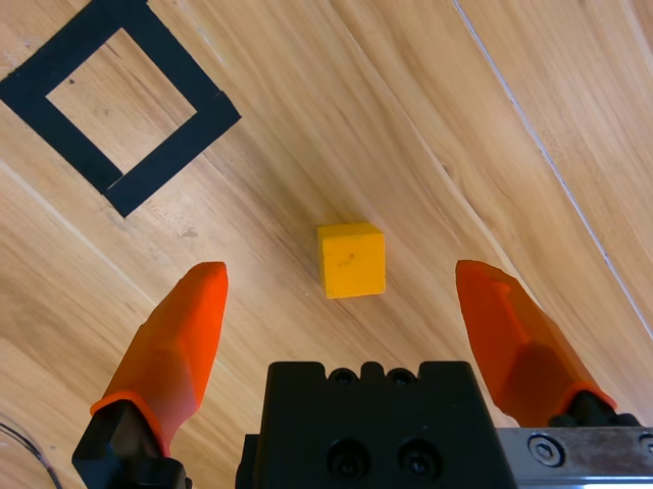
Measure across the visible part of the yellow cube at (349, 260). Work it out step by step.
Actual size ≈ 4.0 cm
Edge pixels: (320, 262), (384, 258)
Apparent size = √((384 − 320)² + (262 − 258)²) = 64 px
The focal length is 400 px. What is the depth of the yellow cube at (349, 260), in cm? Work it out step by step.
Distance = focal length × actual size ÷ apparent size = 400 × 4.0 ÷ 64 = 25.0 cm
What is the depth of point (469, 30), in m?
0.26
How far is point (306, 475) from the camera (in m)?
0.06
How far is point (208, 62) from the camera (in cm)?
24.5
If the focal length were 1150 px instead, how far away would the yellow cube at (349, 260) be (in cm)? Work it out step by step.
Distance = focal length × actual size ÷ apparent size = 1150 × 4.0 ÷ 64 = 71.9 cm
